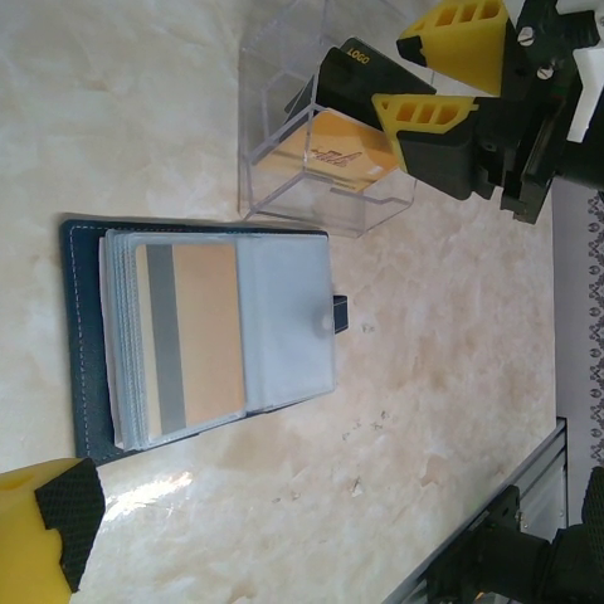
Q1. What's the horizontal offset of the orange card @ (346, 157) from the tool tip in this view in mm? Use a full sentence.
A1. Measured left/right from the fingertips, the orange card @ (346, 157) sits 2 millimeters right.

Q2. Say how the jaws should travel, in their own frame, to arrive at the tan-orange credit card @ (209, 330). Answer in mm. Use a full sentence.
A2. It's 65 millimeters left, 44 millimeters down and 141 millimeters forward in the gripper's frame.

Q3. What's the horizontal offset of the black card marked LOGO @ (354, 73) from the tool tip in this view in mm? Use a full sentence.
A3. Measured left/right from the fingertips, the black card marked LOGO @ (354, 73) sits 5 millimeters right.

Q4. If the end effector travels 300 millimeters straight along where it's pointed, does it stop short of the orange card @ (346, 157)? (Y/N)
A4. N

